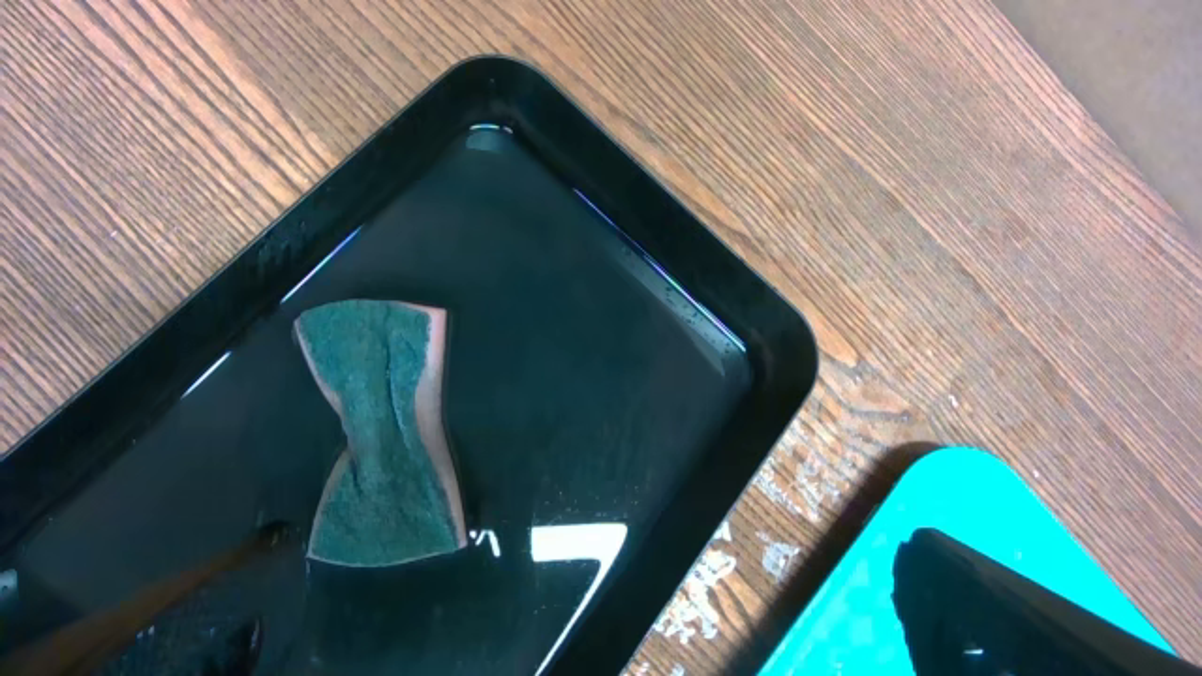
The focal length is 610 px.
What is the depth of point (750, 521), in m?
0.268
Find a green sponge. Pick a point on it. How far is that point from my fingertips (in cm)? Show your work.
Where the fingertips would meet: pixel (598, 555), depth ≈ 9.5 cm
Green sponge: pixel (385, 436), depth ≈ 20.4 cm
Ahead = object depth - fingertip depth = 20.4 - 9.5 = 10.9 cm
Right of the fingertips ≈ -7.2 cm
Down from the fingertips ≈ -0.1 cm
Total distance = sqrt(ahead^2 + right^2 + down^2) = sqrt(10.9^2 + (-7.2)^2 + (-0.1)^2) = 13.1 cm
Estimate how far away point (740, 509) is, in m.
0.268
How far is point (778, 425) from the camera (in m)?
0.240
